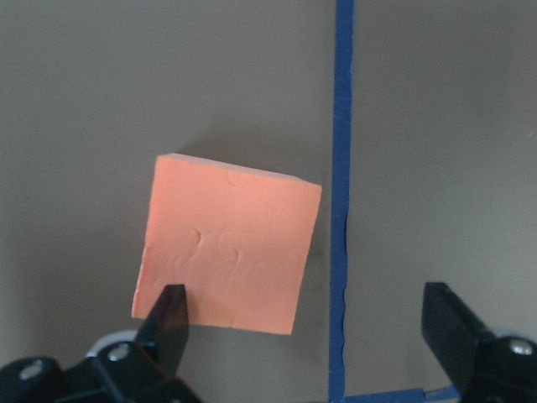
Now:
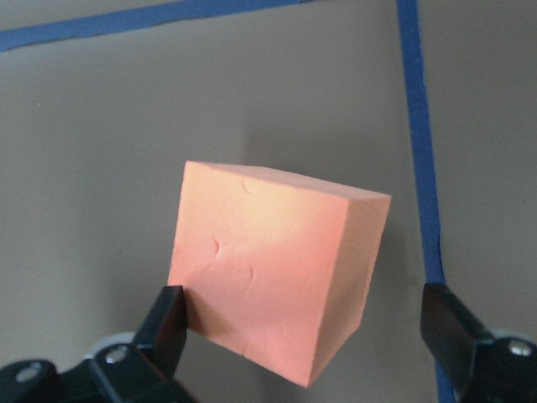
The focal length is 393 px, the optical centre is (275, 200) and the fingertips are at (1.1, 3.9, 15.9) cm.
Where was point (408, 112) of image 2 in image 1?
[333, 98]
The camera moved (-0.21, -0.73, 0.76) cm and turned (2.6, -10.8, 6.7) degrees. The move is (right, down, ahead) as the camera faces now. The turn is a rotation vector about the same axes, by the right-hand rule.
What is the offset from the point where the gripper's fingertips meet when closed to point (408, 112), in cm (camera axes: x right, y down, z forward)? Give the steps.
Same point in image 1: (333, 98)
Lens distortion: small, but the parallax is too slight for a reliable depth
Depth ≈ 19.0 cm
Right of the camera = (x - centre x) · depth / focal length = (408 - 275) · 19.0 / 393 = 6.4 cm
Down from the camera = (y - centre y) · depth / focal length = (112 - 200) · 19.0 / 393 = -4.3 cm
Offset = (right, down, depth) - fingertips = (6.4, -4.3, 19.0) - (1.1, 3.9, 15.9) = (5.3, -8.2, 3.1) cm
If I closed now, would that point be between the fingertips? no
